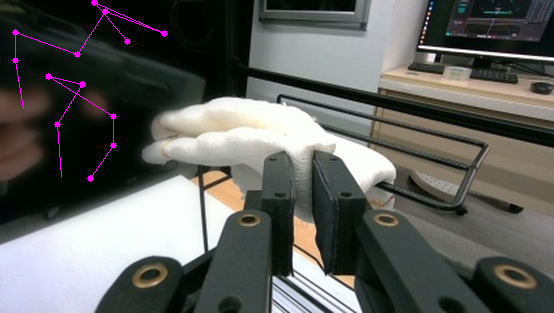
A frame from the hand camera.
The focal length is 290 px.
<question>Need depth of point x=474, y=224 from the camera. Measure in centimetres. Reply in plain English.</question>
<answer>It's about 148.2 centimeters away.</answer>
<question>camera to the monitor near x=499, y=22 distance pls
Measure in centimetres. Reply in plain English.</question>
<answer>Roughly 126.0 centimeters from the viewpoint.</answer>
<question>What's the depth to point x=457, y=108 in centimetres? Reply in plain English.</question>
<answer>I'd say 111.4 centimeters.</answer>
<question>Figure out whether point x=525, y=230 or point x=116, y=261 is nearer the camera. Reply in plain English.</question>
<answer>Point x=116, y=261, it seems.</answer>
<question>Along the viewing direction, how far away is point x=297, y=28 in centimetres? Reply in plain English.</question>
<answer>Roughly 146.4 centimeters.</answer>
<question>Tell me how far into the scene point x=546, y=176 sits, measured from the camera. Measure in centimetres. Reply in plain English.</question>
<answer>The depth is 102.7 centimeters.</answer>
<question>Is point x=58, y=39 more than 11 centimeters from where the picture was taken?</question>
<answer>Yes.</answer>
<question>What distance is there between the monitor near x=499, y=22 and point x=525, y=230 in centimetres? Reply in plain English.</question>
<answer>Roughly 103.8 centimeters in a straight line.</answer>
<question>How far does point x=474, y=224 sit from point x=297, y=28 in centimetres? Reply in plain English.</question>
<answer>Roughly 139.0 centimeters in a straight line.</answer>
